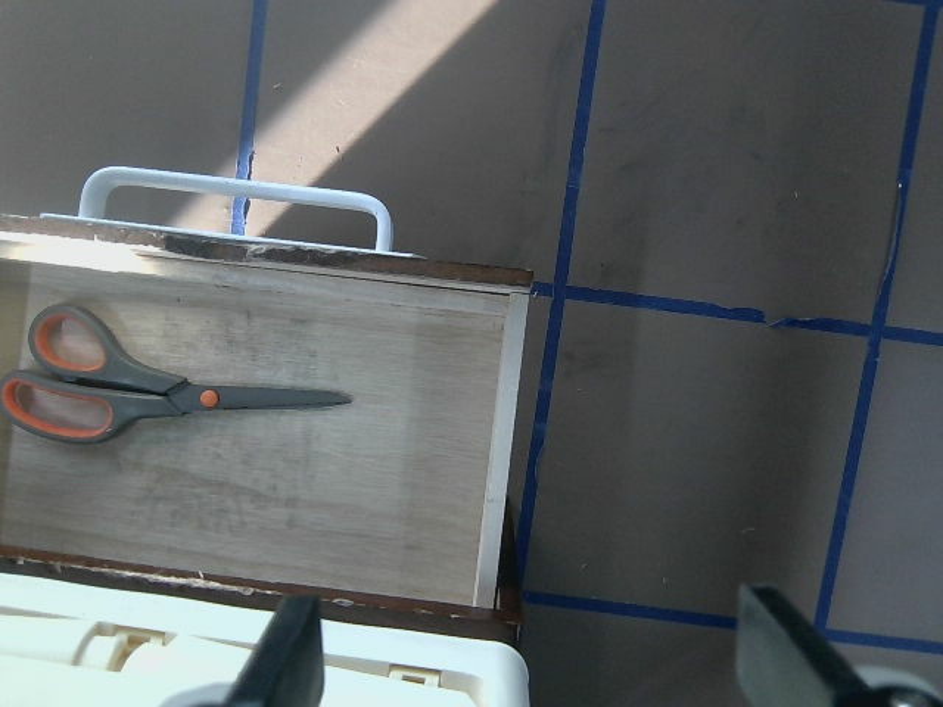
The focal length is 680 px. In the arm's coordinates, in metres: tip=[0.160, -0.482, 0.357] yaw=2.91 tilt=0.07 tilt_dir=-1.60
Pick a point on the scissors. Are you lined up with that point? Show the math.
Scissors: pixel (106, 391)
Going straight down, the gripper lands at: (505, 449)
Error right in the image: about -0.224 m
Error up in the image: about 0.035 m
Image right, in the arm's axes = (cos(yaw), sin(yaw)) = (cos(2.91), sin(2.91)) = (-0.973, 0.230)
Image up, in the arm's axes = (-sin(yaw), cos(yaw)) = (-0.230, -0.973)
Move = error right * image right + error up * image up = -0.224 * (-0.973, 0.230) + 0.035 * (-0.230, -0.973) = (0.210, -0.086) m
Goal = tip + move = (0.160, -0.482) + (0.210, -0.086) = (0.370, -0.568) m
Length of the move = sqrt(0.210^2 + (-0.086)^2) = 0.227 m
Lined up (within 0.02 m)? 0.227 >= 0.02, so no
